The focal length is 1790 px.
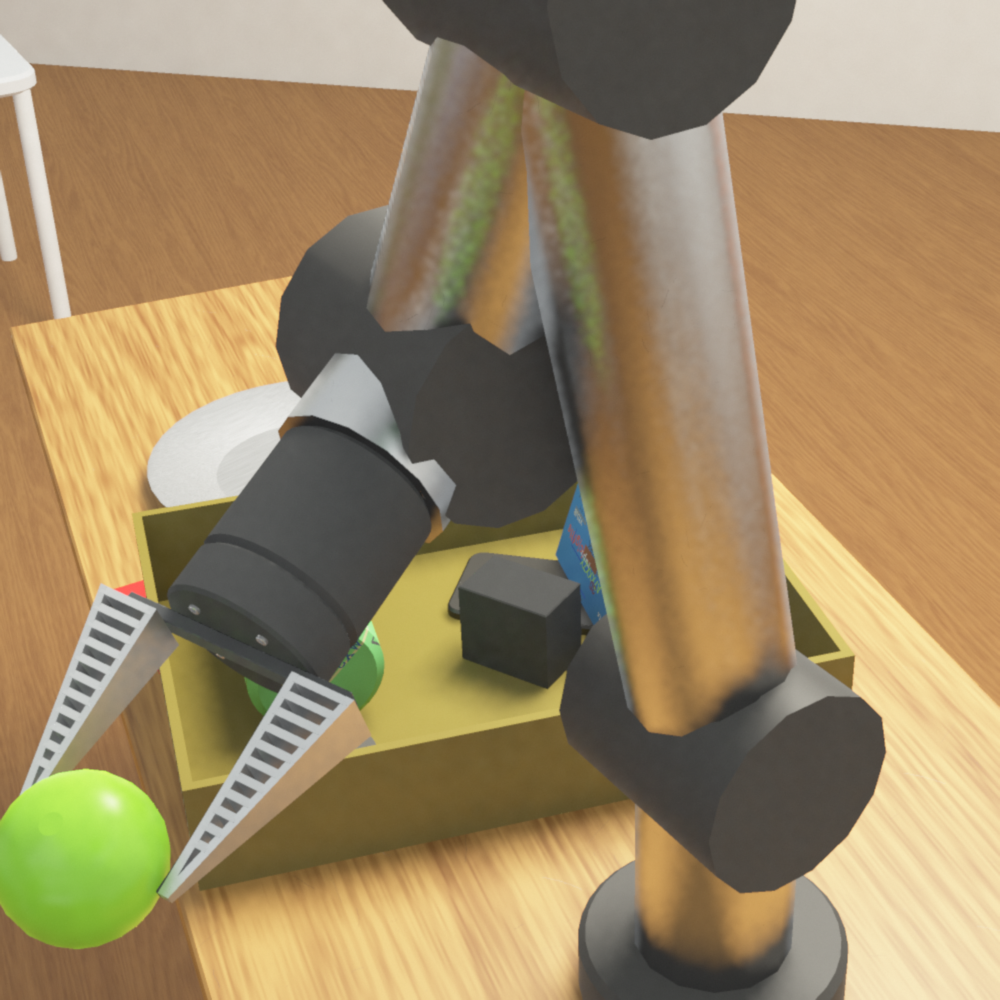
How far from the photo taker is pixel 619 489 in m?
0.73

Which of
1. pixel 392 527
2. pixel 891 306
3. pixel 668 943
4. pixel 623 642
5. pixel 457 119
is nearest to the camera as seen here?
pixel 457 119

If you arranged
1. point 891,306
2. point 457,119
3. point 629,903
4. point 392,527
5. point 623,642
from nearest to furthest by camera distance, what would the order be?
point 457,119
point 392,527
point 623,642
point 629,903
point 891,306

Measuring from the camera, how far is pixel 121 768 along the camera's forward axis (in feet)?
6.80

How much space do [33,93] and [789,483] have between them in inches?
91.78

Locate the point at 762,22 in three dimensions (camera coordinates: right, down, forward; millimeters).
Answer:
(89, -162, 609)

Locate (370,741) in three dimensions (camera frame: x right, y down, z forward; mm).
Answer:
(-79, 148, 1098)

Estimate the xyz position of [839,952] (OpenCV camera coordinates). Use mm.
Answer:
(174, 232, 920)

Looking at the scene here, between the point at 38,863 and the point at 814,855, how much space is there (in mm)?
379

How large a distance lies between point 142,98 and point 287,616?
3562 mm

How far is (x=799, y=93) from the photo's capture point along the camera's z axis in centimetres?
376.2

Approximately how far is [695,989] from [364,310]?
1.284 ft

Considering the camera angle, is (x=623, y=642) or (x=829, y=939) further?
(x=829, y=939)

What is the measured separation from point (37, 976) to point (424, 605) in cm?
80.0

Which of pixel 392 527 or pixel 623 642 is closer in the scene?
pixel 392 527

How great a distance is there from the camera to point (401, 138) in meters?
3.77

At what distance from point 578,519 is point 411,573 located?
13.0cm

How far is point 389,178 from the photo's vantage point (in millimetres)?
3584

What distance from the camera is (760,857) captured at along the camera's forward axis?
0.83 m

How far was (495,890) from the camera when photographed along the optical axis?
3.335ft

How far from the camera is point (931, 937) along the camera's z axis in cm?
97.4

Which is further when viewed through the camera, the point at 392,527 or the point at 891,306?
the point at 891,306

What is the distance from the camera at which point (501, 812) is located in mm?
1055
